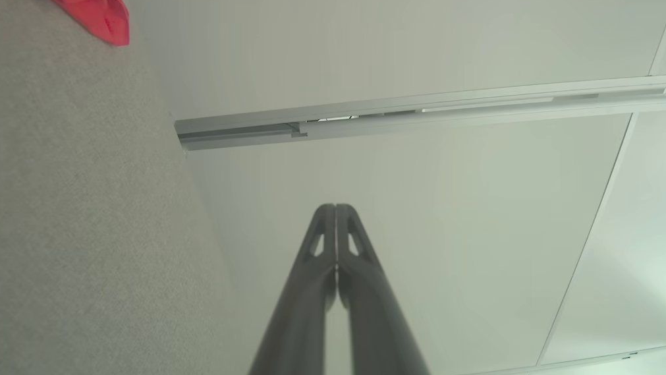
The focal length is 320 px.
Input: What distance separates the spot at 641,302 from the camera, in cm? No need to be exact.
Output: 106
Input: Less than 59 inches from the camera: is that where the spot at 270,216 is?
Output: yep
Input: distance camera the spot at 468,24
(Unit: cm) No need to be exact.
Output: 60
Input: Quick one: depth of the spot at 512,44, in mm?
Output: 625
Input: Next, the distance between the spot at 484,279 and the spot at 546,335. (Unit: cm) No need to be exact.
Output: 43
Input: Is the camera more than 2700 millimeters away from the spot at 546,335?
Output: nope
